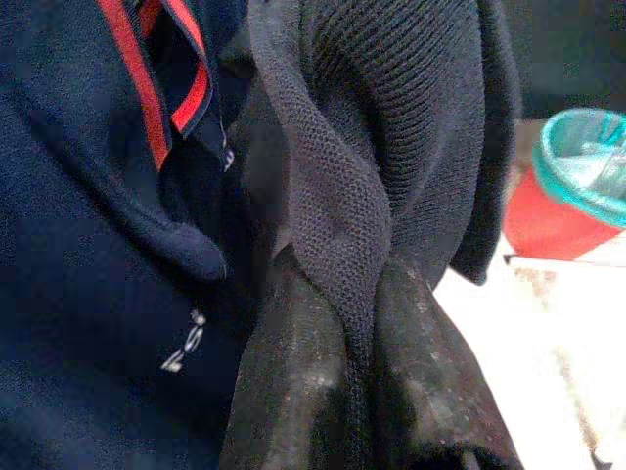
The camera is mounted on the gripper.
Query: is the dark garment at (373, 176) further away than 4.6 centimeters from cam
(A) Yes
(B) No
Result: A
Query: Would you say the surface at (349, 421) sits under 8 centimeters away from the camera?
(A) No
(B) Yes
Result: B
Query: How far is the surface at (407, 308) from the dark garment at (373, 176)?
(A) 2.4 centimeters
(B) 4.4 centimeters
Result: A
Query: Looking from the camera, how much further away is the surface at (586, 372) than the surface at (418, 404)?
(A) 66.5 centimeters
(B) 128.6 centimeters
Result: A
